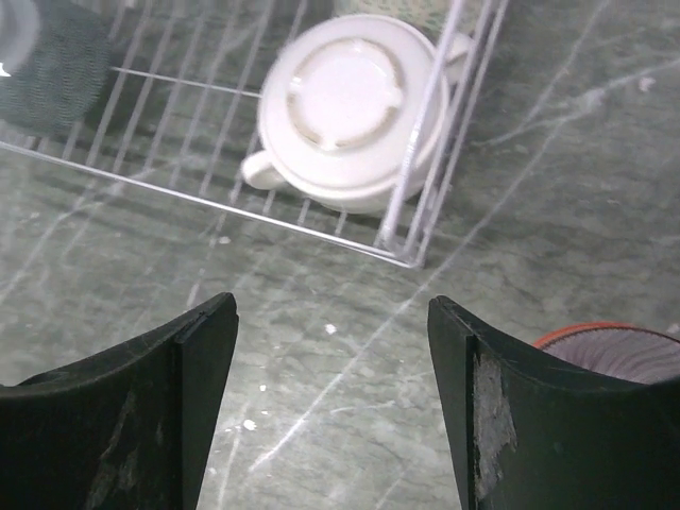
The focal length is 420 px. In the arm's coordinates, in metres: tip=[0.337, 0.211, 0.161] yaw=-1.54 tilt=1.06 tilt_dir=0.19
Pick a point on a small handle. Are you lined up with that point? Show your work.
Small handle: pixel (260, 174)
Going straight down, the gripper lands at: (403, 308)
Gap right in the picture ≈ -0.071 m
Gap up in the picture ≈ 0.077 m
Picture right, in the arm's axes = (cos(yaw), sin(yaw)) = (cos(-1.54), sin(-1.54)) = (0.031, -1.000)
Picture up, in the arm's axes = (-sin(yaw), cos(yaw)) = (1.000, 0.031)
Move = gap right * picture right + gap up * picture up = -0.071 * (0.031, -1.000) + 0.077 * (1.000, 0.031) = (0.075, 0.073) m
Target = tip + move = (0.337, 0.211) + (0.075, 0.073) = (0.412, 0.284) m
Length of the move = sqrt(0.075^2 + 0.073^2) = 0.105 m
Lined up (within 0.02 m)? 0.105 >= 0.02, so no
